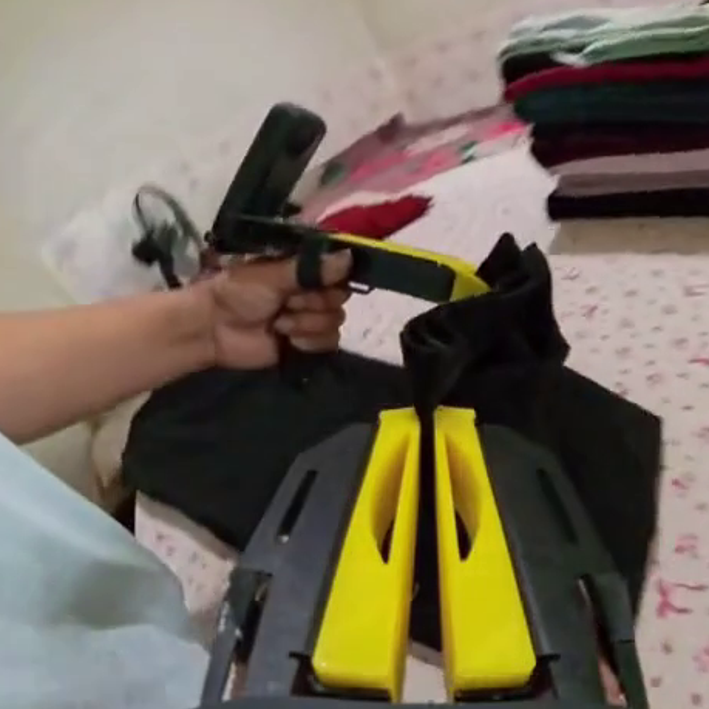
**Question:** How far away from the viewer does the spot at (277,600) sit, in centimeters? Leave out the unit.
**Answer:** 6.6

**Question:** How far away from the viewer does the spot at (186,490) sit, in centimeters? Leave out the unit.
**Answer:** 53.7

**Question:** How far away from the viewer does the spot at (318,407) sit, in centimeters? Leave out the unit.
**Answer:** 53.7

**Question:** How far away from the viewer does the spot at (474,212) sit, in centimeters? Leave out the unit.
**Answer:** 86.8

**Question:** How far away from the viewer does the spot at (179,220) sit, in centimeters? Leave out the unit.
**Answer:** 187.0

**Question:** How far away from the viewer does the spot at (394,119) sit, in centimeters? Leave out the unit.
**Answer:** 311.1

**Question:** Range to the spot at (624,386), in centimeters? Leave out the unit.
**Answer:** 34.6

